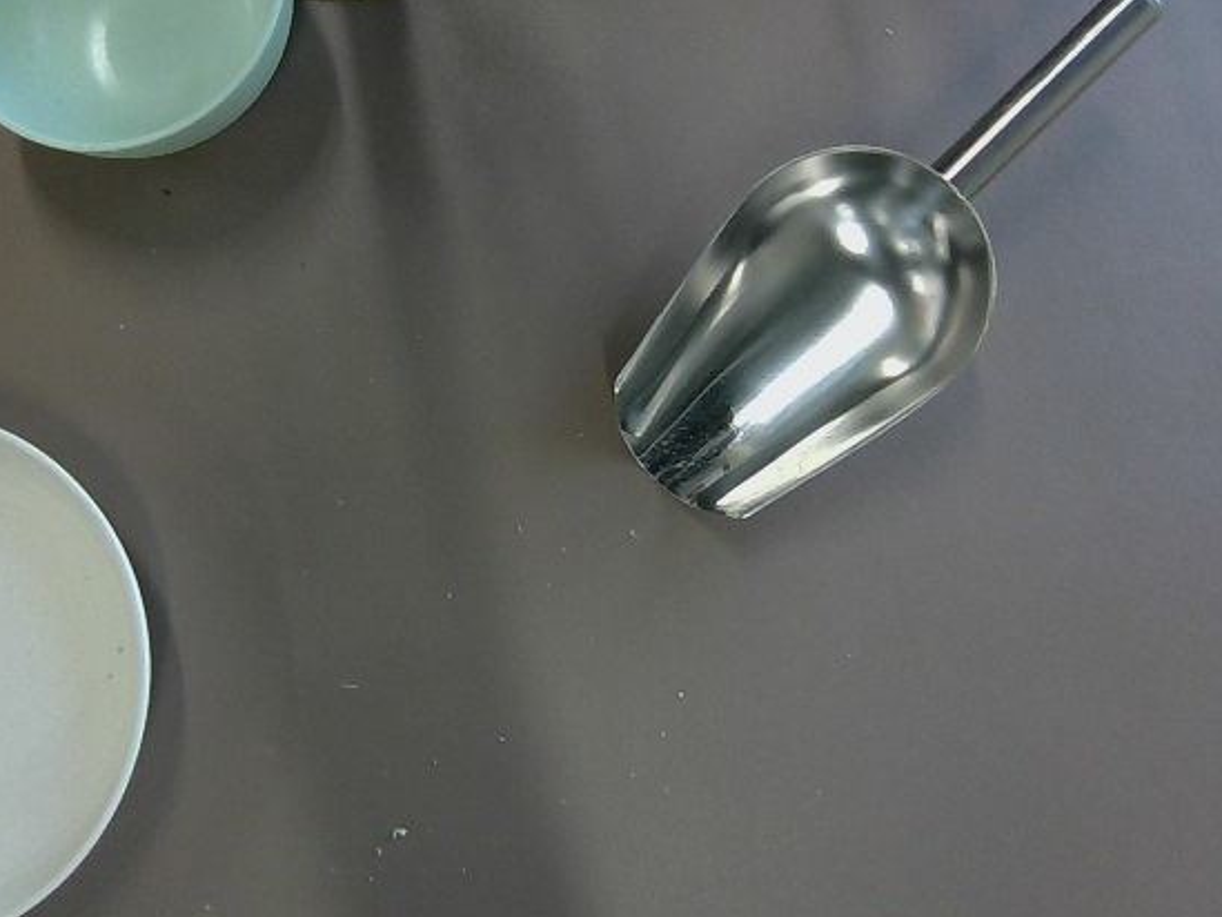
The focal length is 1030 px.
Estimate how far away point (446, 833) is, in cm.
39.1
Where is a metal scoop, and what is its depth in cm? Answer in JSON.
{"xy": [838, 299], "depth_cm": 37.3}
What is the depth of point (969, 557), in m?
0.390
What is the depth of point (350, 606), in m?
0.402
